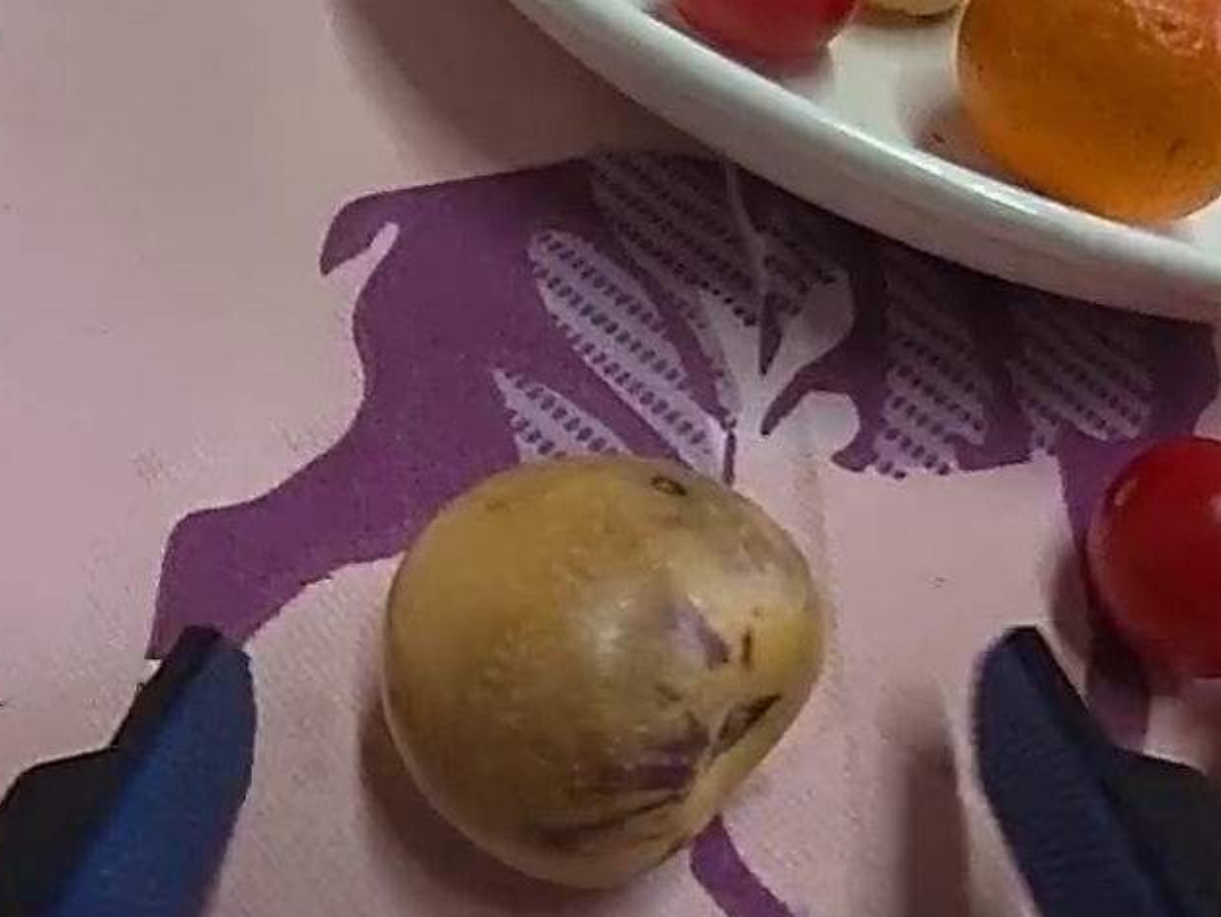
Operator: Moving the large speckled yellow fruit located at (x=601, y=640) toward the red tomato located at (x=1196, y=553): is that a move to the left or to the right in this view?
Robot: right
Operator: Based on the image, is the large speckled yellow fruit located at (x=601, y=640) more than 9 cm across? Return a boolean.
Robot: false
